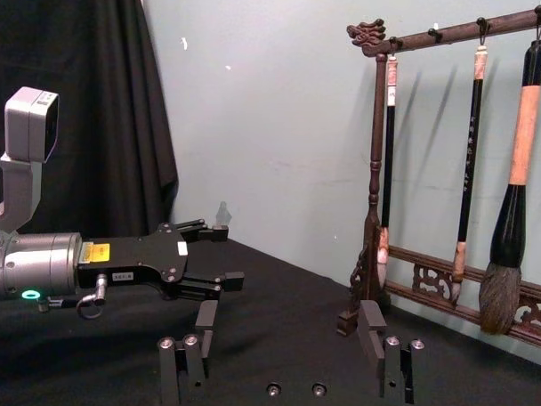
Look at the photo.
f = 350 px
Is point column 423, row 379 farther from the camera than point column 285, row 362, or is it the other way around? point column 285, row 362
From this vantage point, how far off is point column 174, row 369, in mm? roughly 127mm
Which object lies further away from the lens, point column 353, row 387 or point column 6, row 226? point column 353, row 387
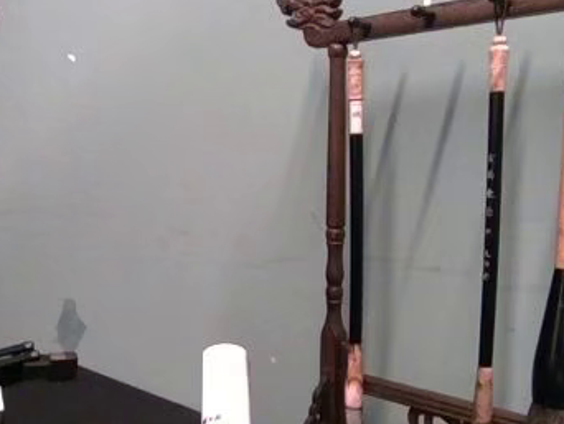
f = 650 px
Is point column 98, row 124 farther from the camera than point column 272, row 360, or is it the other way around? point column 98, row 124
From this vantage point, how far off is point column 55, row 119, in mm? roughly 754mm
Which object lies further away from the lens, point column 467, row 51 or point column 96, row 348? point column 96, row 348
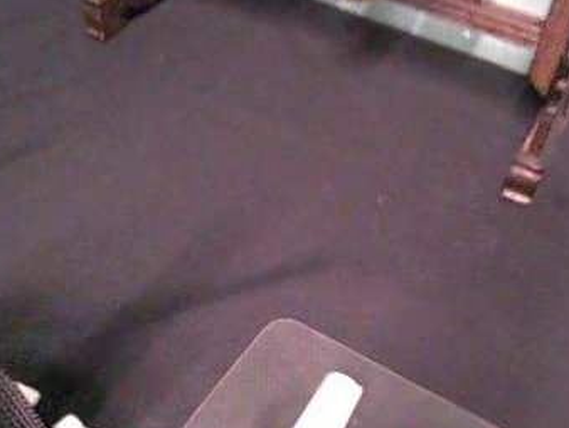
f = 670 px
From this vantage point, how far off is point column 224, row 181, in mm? roughly 312mm
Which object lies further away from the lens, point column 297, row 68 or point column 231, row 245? point column 297, row 68
